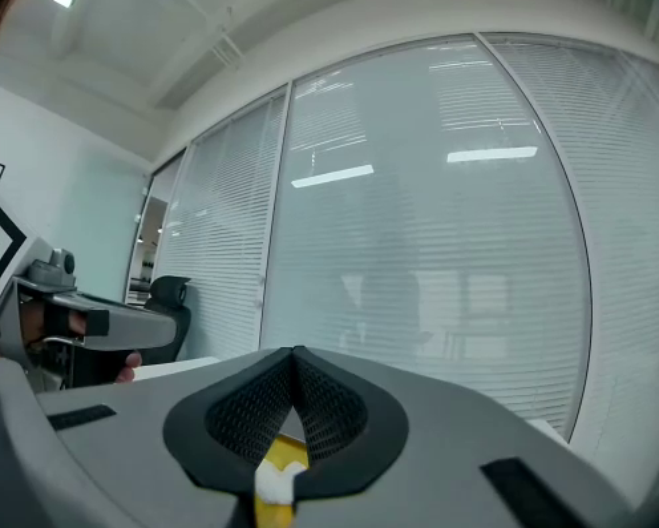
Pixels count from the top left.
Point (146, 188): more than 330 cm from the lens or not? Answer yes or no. no
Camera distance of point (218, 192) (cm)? 98.2 cm
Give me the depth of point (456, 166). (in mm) 547 mm
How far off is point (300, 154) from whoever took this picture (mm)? 791 mm
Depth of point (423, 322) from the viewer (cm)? 53.2 cm
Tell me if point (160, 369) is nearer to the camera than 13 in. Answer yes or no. no
